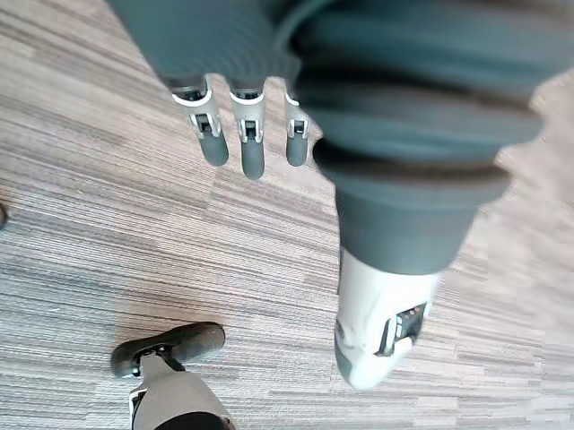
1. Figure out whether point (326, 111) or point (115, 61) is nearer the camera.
Point (326, 111).
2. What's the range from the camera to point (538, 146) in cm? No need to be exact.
Approximately 111 cm.
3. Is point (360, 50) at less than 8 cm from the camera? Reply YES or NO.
YES.
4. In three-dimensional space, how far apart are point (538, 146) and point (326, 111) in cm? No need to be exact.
Approximately 148 cm.
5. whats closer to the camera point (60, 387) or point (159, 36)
Point (159, 36).
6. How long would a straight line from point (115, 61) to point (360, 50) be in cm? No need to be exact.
Approximately 64 cm.
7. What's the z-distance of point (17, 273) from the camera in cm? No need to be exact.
Approximately 46 cm.
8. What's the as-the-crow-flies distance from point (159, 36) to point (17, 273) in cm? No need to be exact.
Approximately 60 cm.
